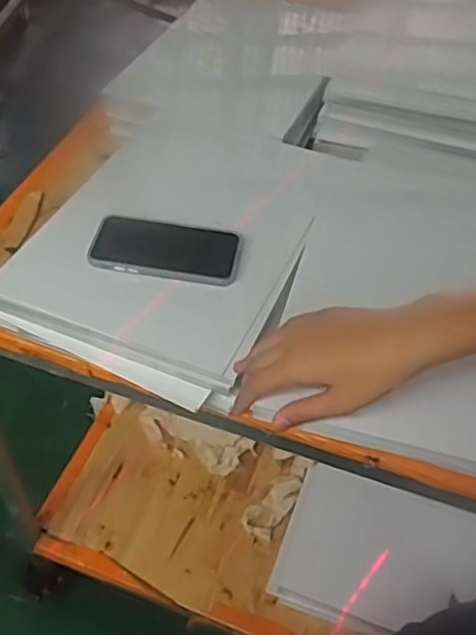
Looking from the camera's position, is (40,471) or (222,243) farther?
(40,471)

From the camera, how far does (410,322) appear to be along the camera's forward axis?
467mm

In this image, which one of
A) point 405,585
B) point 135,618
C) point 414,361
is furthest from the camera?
point 135,618

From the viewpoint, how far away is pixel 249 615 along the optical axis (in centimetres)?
109.2

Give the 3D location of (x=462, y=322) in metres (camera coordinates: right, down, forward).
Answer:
(0.152, 0.004, 0.460)

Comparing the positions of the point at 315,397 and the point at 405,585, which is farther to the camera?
the point at 405,585

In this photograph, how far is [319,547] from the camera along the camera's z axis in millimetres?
1073

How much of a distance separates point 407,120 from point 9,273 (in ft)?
1.642

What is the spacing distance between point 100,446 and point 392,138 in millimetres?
811

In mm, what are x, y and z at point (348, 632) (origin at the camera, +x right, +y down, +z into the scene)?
(180, 512, 1072)

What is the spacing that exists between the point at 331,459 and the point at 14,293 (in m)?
0.336

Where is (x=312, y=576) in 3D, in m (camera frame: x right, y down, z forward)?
(0.118, 0.411, 1.049)

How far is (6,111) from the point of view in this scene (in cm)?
235.9

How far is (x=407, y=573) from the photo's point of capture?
3.452ft

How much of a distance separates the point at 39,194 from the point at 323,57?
0.380 metres

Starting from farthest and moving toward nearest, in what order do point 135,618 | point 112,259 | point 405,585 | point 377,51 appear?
point 135,618 > point 405,585 > point 377,51 > point 112,259

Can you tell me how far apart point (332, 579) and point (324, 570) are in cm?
1.8

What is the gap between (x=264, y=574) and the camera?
114.1 centimetres

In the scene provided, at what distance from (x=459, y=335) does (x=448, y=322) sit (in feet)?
0.037

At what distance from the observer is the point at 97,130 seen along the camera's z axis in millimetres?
903

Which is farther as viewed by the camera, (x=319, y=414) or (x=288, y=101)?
(x=288, y=101)

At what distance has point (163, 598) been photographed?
1.108m

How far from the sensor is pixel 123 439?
1.310 metres
